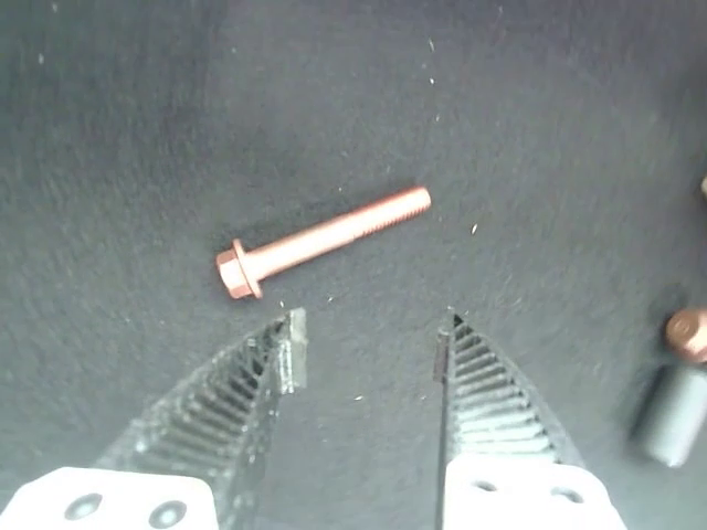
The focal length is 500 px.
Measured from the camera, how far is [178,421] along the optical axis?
0.281 ft

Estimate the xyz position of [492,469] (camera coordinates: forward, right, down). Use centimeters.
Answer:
(7.9, 2.3, 3.3)

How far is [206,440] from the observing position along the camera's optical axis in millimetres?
84

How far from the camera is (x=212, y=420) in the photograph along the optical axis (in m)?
0.087

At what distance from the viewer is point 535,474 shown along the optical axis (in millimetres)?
79

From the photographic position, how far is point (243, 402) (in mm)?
93

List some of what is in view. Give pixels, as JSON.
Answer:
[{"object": "copper bolt", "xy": [319, 240]}, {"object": "loose sleeve", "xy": [674, 413]}]

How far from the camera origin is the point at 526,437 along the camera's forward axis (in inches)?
3.42

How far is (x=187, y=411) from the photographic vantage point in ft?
0.288

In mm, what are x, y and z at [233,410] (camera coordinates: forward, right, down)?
(90, -20, 27)

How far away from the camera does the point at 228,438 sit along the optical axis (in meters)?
0.085
